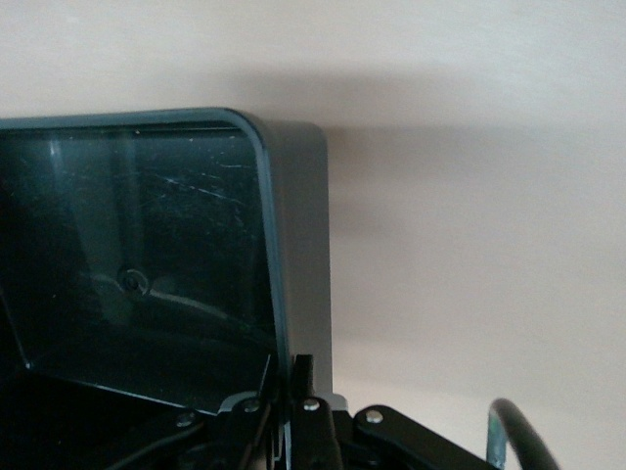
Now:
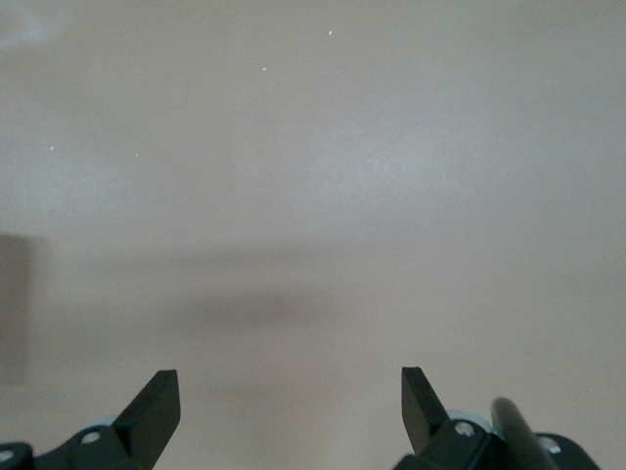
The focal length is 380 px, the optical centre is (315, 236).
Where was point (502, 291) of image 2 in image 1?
out of view
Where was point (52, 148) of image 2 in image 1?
out of view
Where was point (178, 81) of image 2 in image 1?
out of view
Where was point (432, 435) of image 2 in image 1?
on the gripper
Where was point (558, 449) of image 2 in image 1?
on the gripper
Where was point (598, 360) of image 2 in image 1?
out of view
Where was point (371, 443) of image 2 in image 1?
out of view
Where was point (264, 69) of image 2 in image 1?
out of view
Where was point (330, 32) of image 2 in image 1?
out of view
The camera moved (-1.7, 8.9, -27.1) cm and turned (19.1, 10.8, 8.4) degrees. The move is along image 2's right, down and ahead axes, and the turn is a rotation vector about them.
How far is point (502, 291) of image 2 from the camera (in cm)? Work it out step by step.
Match in image 1: out of view, so can't triangulate
Estimated depth ≈ 59.8 cm
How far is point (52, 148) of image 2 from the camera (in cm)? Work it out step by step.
Match in image 1: out of view, so can't triangulate
Estimated depth ≈ 60.7 cm
